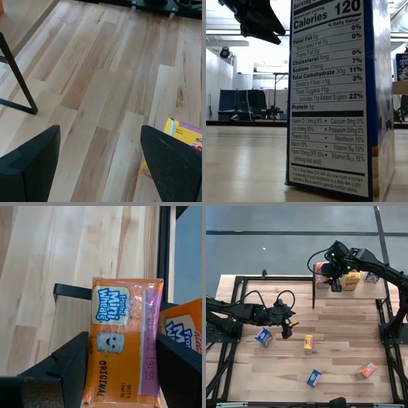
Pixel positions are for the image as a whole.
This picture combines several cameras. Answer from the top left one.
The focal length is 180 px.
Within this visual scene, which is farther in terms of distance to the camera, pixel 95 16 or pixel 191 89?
pixel 95 16

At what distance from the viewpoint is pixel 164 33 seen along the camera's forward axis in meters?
0.49

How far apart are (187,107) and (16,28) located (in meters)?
0.33

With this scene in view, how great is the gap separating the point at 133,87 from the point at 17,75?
232mm

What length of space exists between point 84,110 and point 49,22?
30.3cm

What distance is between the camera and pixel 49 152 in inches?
3.17

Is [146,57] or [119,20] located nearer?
[146,57]

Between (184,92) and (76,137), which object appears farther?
(184,92)

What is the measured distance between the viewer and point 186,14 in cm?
52.4

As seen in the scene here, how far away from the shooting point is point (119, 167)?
0.973 feet

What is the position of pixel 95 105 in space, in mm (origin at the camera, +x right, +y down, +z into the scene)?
(-12, 9, 358)

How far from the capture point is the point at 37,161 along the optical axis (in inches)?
2.66

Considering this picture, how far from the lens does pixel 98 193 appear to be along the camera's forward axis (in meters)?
0.27

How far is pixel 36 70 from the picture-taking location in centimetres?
40.1

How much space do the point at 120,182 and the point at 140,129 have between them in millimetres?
100

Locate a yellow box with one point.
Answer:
(200, 149)

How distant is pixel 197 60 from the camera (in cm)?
43.8

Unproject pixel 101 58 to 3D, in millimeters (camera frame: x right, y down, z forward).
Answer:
(0, -101, 430)
